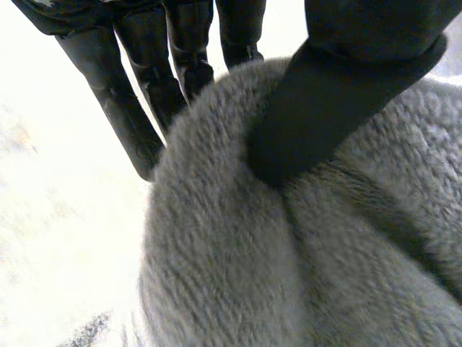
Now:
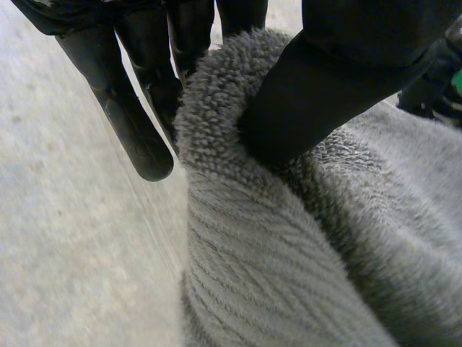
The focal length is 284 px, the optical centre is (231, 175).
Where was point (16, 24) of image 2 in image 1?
out of view
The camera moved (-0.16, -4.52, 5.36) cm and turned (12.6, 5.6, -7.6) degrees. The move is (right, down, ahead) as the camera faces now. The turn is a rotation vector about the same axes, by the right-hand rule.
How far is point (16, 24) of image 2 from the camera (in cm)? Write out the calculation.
In image 1: out of view, so can't triangulate
Estimated depth ≈ 48.7 cm
